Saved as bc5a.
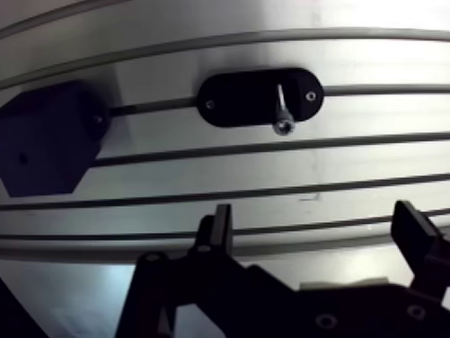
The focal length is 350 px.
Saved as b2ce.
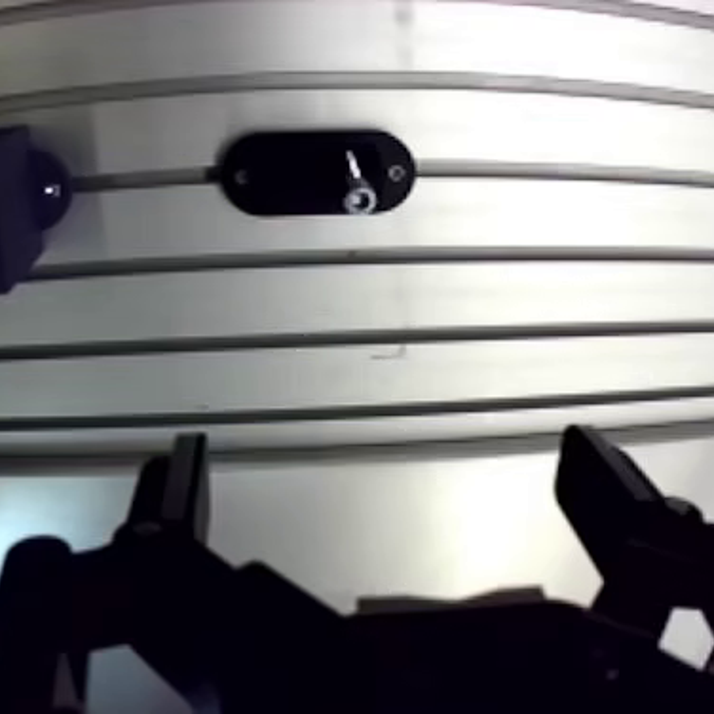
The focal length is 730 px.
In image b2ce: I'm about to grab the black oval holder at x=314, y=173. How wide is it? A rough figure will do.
Approximately 5 cm
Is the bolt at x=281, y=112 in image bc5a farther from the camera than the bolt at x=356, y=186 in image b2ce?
No
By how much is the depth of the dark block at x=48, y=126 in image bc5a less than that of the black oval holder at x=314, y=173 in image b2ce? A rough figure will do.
15 cm
